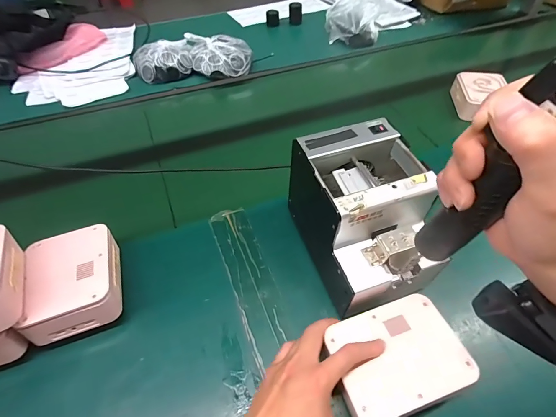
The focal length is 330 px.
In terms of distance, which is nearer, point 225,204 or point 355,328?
point 355,328

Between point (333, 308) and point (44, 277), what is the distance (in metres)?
0.342

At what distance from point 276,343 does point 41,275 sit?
28.4cm

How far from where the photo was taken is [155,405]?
0.346 m

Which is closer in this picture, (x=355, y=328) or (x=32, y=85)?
(x=355, y=328)

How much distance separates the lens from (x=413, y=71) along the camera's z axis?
118.3 cm

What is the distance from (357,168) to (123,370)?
1.156ft

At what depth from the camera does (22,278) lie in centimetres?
36.9

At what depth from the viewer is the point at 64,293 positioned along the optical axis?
358mm

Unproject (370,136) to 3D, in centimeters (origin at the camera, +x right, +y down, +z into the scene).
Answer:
(11.2, -8.6, 39.2)

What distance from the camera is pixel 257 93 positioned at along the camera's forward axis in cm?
84.7

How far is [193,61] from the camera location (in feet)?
2.544

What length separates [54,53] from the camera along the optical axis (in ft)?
2.670

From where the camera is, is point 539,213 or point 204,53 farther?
point 204,53

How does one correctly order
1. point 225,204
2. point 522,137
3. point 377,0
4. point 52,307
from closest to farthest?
point 522,137, point 52,307, point 225,204, point 377,0

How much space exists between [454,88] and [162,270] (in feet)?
2.309

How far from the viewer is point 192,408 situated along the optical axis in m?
0.345

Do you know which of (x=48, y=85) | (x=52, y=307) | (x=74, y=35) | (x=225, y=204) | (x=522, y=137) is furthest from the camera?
(x=74, y=35)

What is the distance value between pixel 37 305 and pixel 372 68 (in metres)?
0.947

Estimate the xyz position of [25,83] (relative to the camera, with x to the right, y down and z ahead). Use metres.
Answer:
(-0.584, -0.289, 0.753)

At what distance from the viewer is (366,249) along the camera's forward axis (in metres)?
0.369

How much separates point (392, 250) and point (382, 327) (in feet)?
0.276

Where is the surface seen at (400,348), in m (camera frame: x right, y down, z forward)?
(0.125, 0.143, 0.332)
